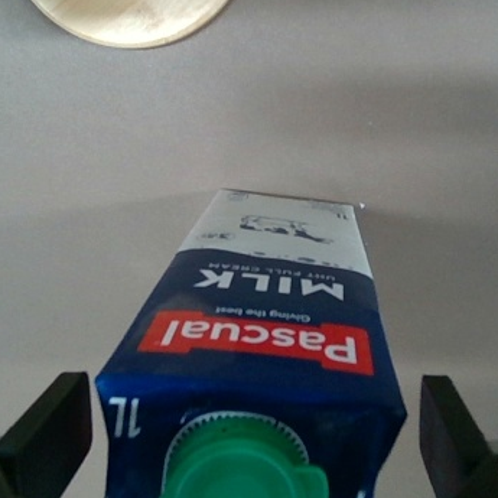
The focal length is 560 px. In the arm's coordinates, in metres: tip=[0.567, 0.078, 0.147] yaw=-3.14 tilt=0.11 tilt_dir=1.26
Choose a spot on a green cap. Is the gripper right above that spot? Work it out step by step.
Green cap: pixel (244, 492)
Where the gripper would land: (281, 254)
Error right in the picture ≈ 0.003 m
Error up in the picture ≈ 0.010 m (measured in the arm's xy plane; from this camera angle, the point appears below the landing spot)
Picture right, in the arm's axes = (cos(yaw), sin(yaw)) = (cos(-3.14), sin(-3.14)) = (-1.000, -0.002)
Picture up, in the arm's axes = (-sin(yaw), cos(yaw)) = (0.002, -1.000)
Move = error right * picture right + error up * picture up = 0.003 * (-1.000, -0.002) + 0.010 * (0.002, -1.000) = (-0.003, -0.010) m
Goal = tip + move = (0.567, 0.078) + (-0.003, -0.010) = (0.564, 0.068) m
Distance to move = sqrt((-0.003)^2 + (-0.010)^2) = 0.010 m
Lined up (within 0.02 m)? 0.010 < 0.02, so yes
